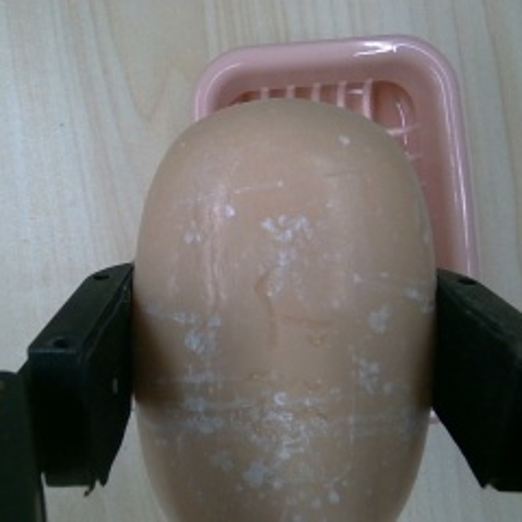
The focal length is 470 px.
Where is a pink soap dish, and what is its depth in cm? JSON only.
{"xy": [381, 77], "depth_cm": 15.1}
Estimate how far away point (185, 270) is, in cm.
7.2
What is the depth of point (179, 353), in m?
0.07
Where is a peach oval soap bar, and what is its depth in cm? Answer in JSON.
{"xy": [286, 268], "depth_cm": 6.7}
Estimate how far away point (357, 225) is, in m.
0.07
